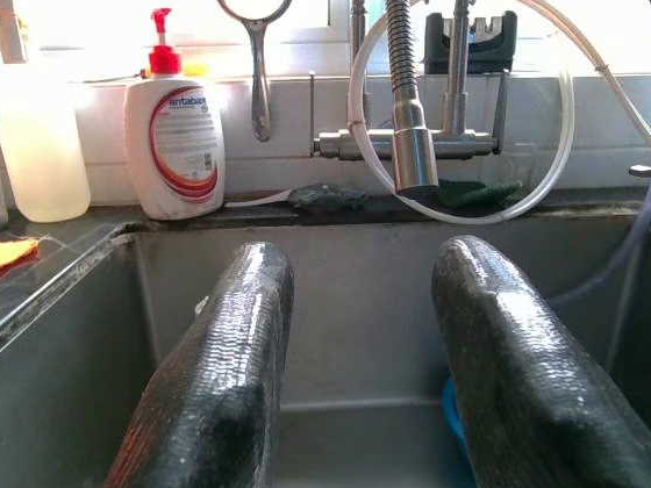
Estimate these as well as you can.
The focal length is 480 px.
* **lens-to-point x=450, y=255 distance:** 9.3cm
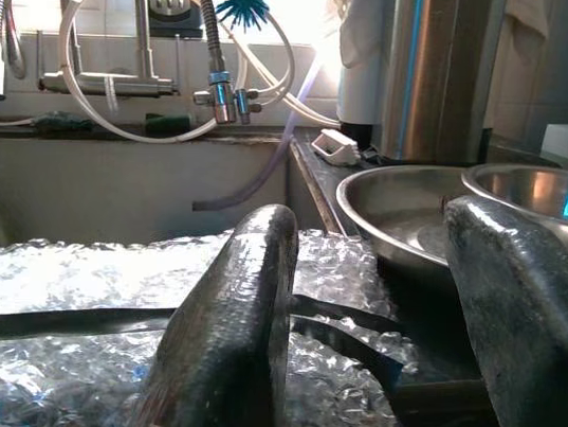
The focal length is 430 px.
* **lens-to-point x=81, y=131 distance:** 59.5cm
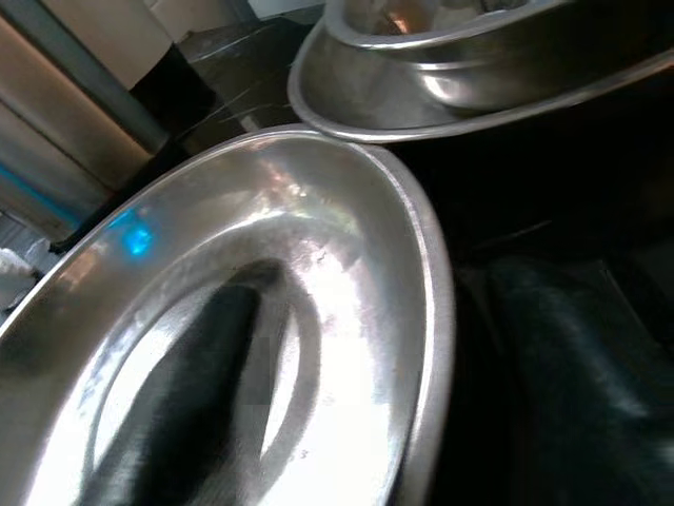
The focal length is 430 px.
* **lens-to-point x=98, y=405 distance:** 16.7cm
